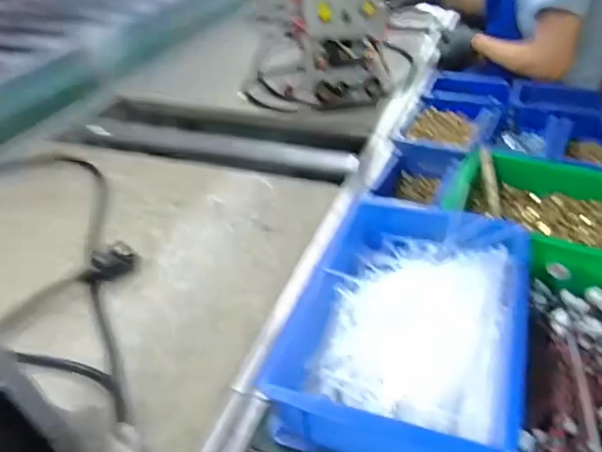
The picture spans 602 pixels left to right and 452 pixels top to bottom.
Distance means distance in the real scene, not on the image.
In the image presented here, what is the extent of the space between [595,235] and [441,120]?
0.283m

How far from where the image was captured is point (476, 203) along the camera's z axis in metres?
0.677

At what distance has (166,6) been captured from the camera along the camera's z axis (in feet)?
6.739

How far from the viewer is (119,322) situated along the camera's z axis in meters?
0.609

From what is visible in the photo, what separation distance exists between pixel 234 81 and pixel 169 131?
0.663 feet

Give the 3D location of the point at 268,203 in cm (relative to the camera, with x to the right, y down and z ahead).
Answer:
(-4.7, -3.3, 77.3)

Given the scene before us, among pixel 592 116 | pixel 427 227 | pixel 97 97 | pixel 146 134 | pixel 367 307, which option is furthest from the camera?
pixel 97 97

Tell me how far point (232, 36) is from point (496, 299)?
117.1 cm

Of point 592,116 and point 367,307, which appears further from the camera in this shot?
point 592,116

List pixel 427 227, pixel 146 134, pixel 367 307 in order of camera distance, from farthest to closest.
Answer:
pixel 146 134 → pixel 427 227 → pixel 367 307

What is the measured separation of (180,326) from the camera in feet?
1.974

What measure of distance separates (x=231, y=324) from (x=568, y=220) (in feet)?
1.460

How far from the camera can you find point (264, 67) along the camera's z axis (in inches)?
52.52

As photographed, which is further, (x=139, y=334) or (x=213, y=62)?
(x=213, y=62)

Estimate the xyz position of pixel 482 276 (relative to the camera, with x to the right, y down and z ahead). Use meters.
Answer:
(0.189, 0.053, 0.517)

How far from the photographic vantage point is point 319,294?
1.764ft

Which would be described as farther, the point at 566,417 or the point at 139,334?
the point at 139,334

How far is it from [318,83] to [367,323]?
679mm

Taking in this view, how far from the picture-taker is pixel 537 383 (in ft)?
1.546

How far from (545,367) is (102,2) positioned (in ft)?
7.021

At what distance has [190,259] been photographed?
692mm

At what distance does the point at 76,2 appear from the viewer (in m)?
2.079

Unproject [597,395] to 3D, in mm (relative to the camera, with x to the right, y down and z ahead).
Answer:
(275, 157, 449)
